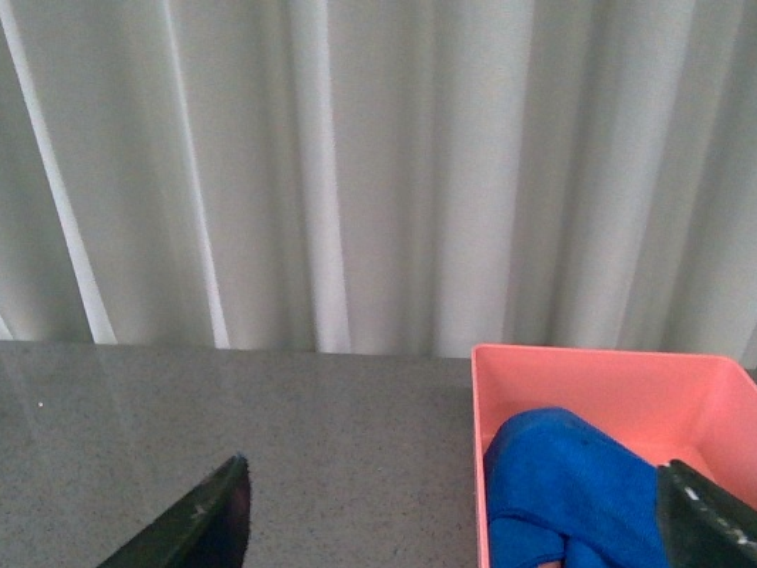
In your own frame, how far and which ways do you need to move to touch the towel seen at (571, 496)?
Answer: 4.9 inches right, then 9.5 inches down, then 9.4 inches forward
